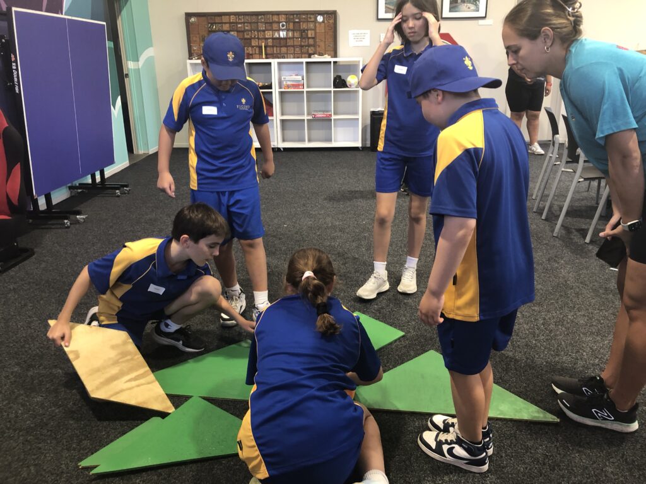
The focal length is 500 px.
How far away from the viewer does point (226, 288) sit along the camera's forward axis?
246 centimetres

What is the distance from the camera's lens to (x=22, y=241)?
3.49 meters

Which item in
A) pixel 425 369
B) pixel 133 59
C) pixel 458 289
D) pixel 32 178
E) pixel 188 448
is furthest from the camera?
pixel 133 59

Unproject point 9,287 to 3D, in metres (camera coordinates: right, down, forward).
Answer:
(-1.72, 0.25, 2.75)

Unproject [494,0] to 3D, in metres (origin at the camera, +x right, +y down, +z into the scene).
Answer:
(2.34, -3.29, 6.84)

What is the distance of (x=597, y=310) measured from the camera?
2.44 m

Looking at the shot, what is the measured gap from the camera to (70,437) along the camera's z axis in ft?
5.36

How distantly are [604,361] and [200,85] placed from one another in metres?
2.00

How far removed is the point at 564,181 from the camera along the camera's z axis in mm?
4965

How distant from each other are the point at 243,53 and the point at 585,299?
80.8 inches

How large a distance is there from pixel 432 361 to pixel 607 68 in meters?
1.23

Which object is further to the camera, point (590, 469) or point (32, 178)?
point (32, 178)

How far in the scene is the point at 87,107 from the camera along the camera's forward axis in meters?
4.42

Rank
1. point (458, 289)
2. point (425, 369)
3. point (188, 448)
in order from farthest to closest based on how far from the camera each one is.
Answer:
point (425, 369) > point (188, 448) > point (458, 289)

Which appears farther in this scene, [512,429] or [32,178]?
[32,178]

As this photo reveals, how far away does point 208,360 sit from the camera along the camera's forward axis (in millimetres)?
2053

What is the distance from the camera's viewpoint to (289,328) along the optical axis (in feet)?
4.25

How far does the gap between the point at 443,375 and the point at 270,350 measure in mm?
902

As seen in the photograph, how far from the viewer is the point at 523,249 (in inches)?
51.6

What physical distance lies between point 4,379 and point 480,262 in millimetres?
1820

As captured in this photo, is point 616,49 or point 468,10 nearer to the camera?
point 616,49

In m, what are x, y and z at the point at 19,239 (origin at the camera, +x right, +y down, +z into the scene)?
(-2.14, -0.02, 3.54)

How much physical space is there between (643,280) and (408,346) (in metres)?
0.97
